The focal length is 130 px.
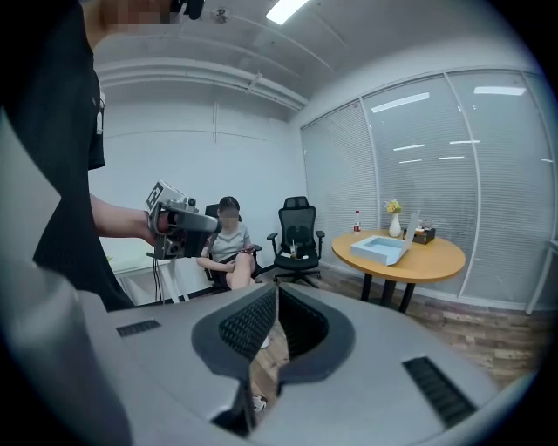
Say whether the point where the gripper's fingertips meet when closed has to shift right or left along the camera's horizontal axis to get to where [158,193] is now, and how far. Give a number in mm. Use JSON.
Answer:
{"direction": "left", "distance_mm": 239}

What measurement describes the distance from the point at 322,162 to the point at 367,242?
4.832 feet

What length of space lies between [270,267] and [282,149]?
202.6cm

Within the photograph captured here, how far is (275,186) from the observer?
207.0 centimetres

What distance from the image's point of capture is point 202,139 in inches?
55.70

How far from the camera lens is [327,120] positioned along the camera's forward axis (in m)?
1.600

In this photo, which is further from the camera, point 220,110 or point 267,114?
point 267,114

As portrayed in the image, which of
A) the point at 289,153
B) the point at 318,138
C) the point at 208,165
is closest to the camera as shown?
the point at 208,165

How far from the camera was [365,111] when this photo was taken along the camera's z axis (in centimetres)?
116.1

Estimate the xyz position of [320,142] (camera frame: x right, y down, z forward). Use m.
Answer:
(0.615, -1.170, 1.785)

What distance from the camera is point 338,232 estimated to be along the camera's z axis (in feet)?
5.913

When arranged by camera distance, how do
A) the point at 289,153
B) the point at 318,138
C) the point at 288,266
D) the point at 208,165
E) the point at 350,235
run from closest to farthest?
the point at 350,235 → the point at 288,266 → the point at 208,165 → the point at 318,138 → the point at 289,153

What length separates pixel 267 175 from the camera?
198.1 cm

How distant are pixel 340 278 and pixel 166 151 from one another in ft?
9.148

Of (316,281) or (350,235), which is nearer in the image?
(350,235)

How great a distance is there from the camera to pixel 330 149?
1676 millimetres

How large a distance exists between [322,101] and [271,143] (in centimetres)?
105.7

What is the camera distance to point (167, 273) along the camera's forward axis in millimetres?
820

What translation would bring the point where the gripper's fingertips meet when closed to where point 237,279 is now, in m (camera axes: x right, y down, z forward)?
(-0.288, 0.365, 0.740)

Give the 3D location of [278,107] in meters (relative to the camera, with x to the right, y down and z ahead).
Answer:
(-0.026, -2.145, 2.073)

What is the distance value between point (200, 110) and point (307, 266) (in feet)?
7.999

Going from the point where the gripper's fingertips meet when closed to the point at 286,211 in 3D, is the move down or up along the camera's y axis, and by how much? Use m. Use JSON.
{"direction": "up", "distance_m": 0.167}

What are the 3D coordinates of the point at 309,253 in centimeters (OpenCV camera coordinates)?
(36.8, 42.4, 155.8)

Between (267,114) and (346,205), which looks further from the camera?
(267,114)

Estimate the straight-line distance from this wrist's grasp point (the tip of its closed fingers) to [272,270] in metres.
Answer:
2.109

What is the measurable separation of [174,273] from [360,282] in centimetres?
229.7

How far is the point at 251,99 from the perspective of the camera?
5.733ft
